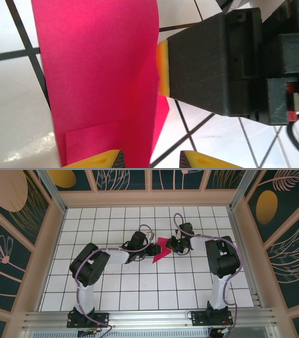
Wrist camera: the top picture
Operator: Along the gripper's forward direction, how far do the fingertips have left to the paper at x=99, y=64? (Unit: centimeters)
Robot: 6.3cm.
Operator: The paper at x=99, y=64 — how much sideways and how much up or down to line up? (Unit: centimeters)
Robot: 3.6cm to the left, 2.3cm up.
